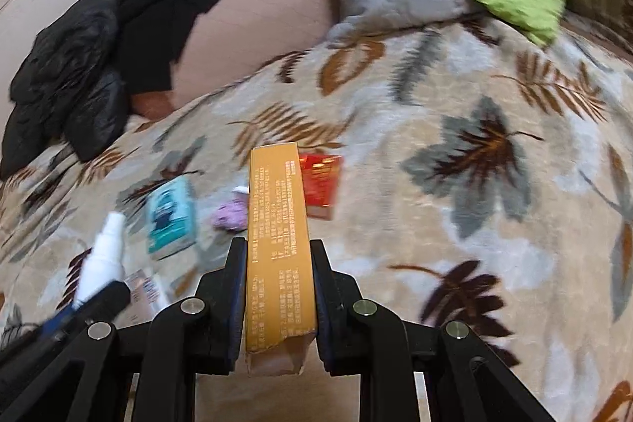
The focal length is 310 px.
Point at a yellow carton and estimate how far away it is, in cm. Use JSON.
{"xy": [280, 297], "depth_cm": 9.1}
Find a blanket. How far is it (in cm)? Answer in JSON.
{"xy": [511, 179], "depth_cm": 19.8}
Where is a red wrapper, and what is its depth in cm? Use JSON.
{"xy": [319, 168], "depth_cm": 27.0}
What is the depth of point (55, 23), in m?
0.557
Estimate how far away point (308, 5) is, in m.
0.554
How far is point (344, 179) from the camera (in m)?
0.278
